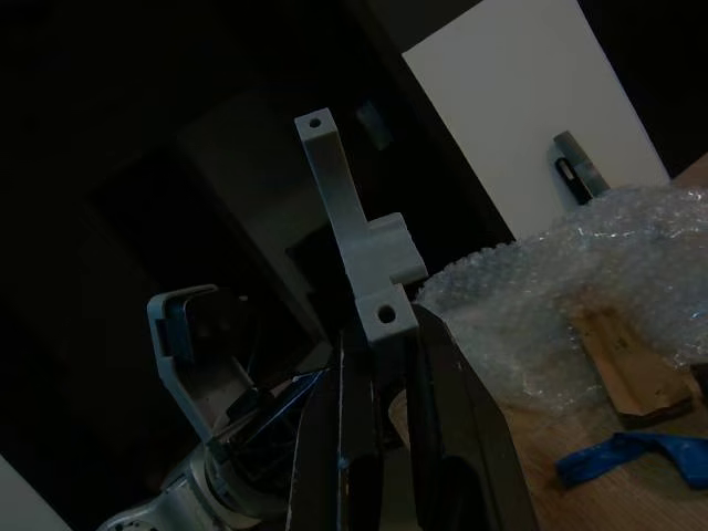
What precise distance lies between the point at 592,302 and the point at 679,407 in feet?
0.302

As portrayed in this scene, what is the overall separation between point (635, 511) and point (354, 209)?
8.24 inches

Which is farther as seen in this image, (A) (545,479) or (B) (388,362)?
(A) (545,479)

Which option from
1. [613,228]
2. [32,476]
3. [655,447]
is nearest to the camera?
[655,447]

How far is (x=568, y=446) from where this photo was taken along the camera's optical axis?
0.265m

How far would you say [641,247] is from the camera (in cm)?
26.7

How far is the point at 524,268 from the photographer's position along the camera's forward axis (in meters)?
0.338

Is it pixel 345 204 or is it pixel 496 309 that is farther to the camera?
pixel 496 309

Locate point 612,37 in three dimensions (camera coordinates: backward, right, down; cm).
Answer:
(-90.1, 52.5, -44.3)

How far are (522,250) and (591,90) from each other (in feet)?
2.388

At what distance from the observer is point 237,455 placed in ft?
0.752

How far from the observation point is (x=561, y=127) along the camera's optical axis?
0.872m

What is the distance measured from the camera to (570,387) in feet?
0.955

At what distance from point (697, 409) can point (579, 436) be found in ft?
0.203

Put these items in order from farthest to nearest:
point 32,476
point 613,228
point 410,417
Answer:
point 32,476, point 613,228, point 410,417

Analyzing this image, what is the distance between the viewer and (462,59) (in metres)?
0.835

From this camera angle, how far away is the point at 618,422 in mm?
253

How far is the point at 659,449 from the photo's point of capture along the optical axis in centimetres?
22.2

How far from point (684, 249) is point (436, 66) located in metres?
0.673

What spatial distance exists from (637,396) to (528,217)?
2.186 feet

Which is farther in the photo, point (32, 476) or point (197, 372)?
point (32, 476)

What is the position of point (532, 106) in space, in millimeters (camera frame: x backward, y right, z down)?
(-861, 348, -290)

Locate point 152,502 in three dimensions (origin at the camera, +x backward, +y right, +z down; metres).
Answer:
(-0.251, -0.111, 0.137)
